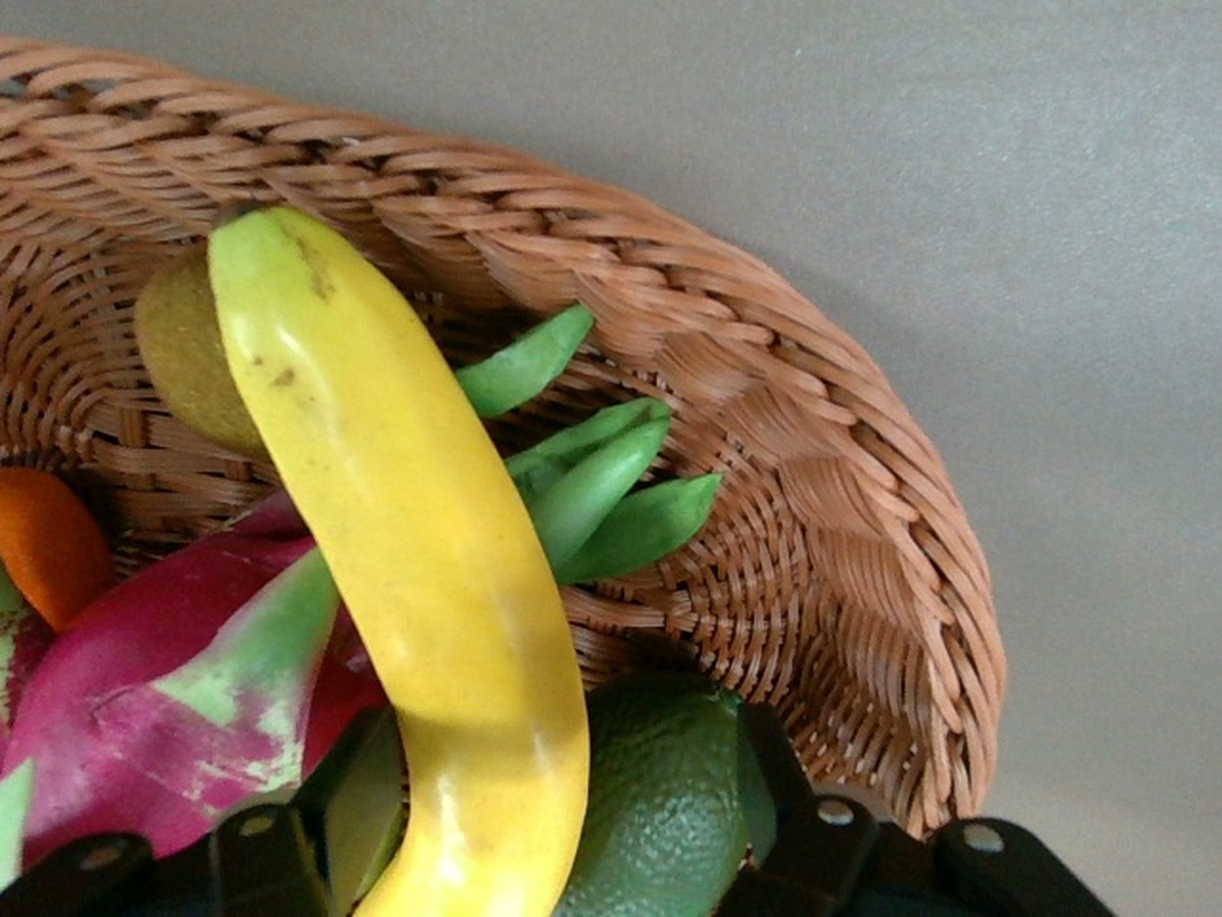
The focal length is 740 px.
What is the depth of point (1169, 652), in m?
0.21
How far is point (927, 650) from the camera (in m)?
0.15
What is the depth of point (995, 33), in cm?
16.9
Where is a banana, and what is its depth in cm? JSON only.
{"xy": [384, 453], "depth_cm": 12.9}
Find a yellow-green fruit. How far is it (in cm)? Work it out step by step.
Pixel: (176, 310)
Edges: (163, 268), (214, 442)
Span in the image = √((214 - 163)² + (442 - 268)²) = 181 px
Actual span ≈ 3.9 cm
Distance = focal length × actual span / span in the image = 740 × 3.9 / 181 = 15.9 cm
